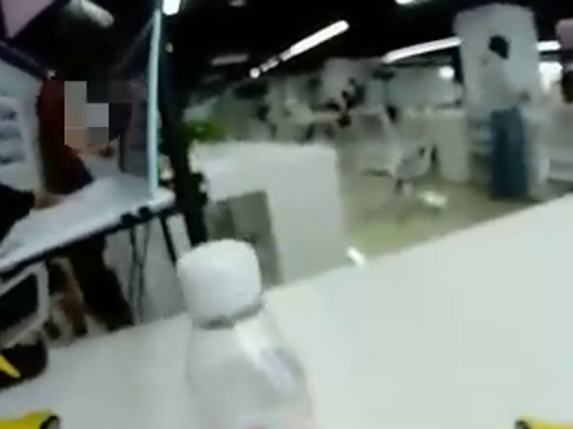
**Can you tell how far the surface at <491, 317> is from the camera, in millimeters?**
approximately 360 millimeters

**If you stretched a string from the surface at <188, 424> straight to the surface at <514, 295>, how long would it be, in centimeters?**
approximately 37.1 centimeters

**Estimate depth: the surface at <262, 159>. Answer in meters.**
approximately 1.937 meters

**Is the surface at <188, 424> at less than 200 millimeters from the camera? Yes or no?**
no

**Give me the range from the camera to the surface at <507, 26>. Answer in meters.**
approximately 4.273 meters

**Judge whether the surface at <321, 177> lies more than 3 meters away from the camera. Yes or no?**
no

